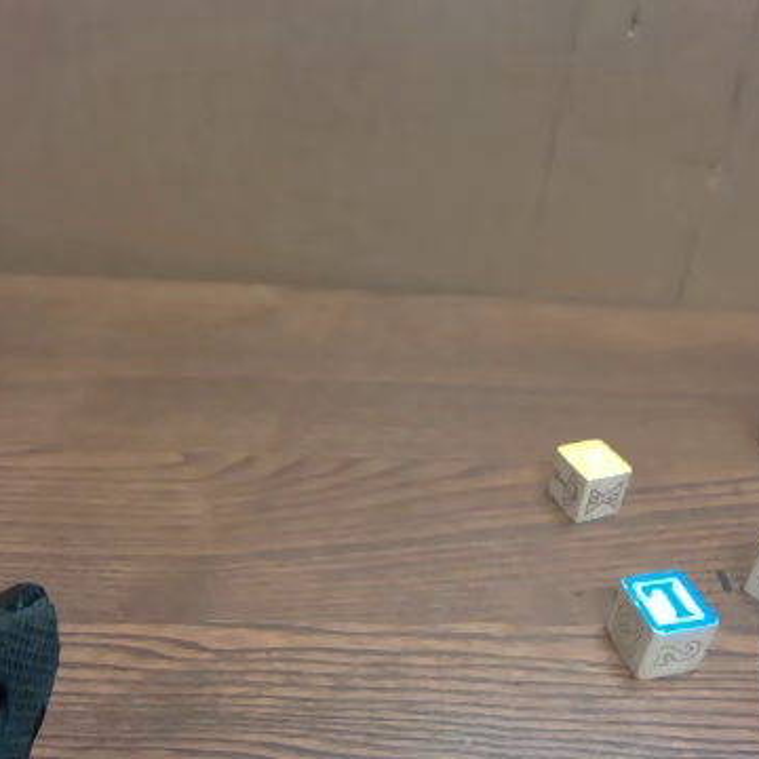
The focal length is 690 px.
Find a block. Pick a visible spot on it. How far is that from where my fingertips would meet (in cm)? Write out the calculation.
Where the fingertips would meet: pixel (397, 624), depth ≈ 9.5 cm
Block: pixel (660, 614), depth ≈ 28.0 cm
Forward = object depth - fingertip depth = 28.0 - 9.5 = 18.5 cm
Right of the fingertips ≈ 10.6 cm
Down from the fingertips ≈ 6.2 cm
Straight-line distance = √(forward² + right² + down²) = √(18.5² + 10.6² + 6.2²) = 22.2 cm
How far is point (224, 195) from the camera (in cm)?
58.7
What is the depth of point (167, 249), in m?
0.608
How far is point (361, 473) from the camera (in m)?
0.394
